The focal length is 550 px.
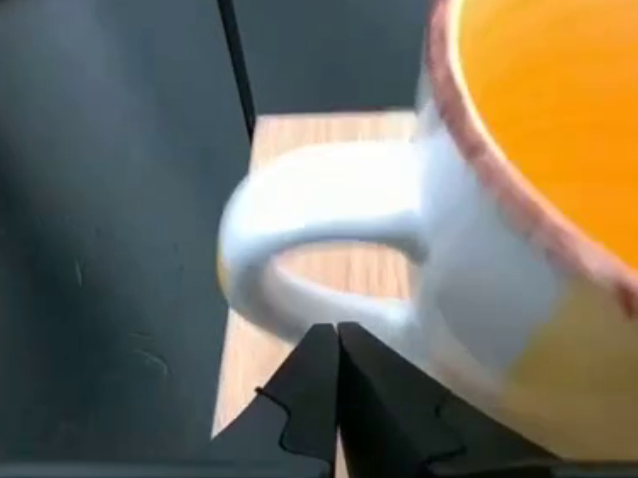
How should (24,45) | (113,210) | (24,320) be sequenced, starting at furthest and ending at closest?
(24,45) → (113,210) → (24,320)

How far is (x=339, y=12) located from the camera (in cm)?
30.6

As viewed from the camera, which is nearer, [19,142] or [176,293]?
[176,293]

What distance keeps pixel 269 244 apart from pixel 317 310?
0.024 m

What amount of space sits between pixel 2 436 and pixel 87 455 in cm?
3.4

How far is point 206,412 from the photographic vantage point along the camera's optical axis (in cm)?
18.9

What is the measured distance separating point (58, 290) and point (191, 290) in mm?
56

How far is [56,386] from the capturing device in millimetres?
196

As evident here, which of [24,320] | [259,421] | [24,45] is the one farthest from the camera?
[24,45]

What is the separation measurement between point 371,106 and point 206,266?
111 millimetres

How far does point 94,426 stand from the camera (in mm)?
188

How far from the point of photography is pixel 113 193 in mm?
244

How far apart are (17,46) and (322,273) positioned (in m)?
0.248

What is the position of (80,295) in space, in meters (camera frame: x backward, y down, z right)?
(-0.216, 0.023, -0.097)

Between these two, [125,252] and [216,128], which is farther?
[216,128]

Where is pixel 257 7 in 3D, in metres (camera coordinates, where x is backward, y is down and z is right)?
(-0.312, -0.131, -0.035)

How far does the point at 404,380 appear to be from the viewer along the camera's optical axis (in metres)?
0.079

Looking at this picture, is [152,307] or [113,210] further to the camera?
[113,210]

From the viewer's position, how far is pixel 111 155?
0.256 meters

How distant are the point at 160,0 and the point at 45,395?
0.773ft

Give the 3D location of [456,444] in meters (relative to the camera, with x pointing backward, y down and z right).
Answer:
(-0.061, 0.023, 0.015)

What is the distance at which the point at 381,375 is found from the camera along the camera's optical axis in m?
0.080

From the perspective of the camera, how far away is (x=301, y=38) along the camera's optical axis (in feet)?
0.970
